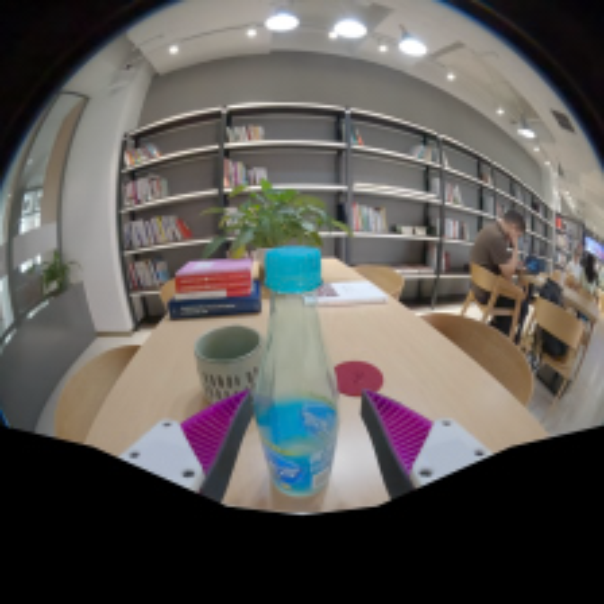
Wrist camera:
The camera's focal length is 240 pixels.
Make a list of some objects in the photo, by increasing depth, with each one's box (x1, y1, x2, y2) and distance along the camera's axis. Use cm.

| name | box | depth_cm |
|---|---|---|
| plastic bottle | [253, 245, 340, 496] | 13.2 |
| green cup | [194, 326, 262, 404] | 35.8 |
| red round coaster | [334, 361, 383, 396] | 36.9 |
| book | [167, 280, 262, 321] | 58.8 |
| book | [305, 280, 388, 305] | 71.1 |
| wooden chair | [159, 280, 175, 310] | 89.7 |
| wooden chair | [353, 264, 404, 302] | 111.6 |
| wooden chair | [461, 264, 526, 340] | 130.7 |
| metal bookshelf | [116, 102, 555, 318] | 213.0 |

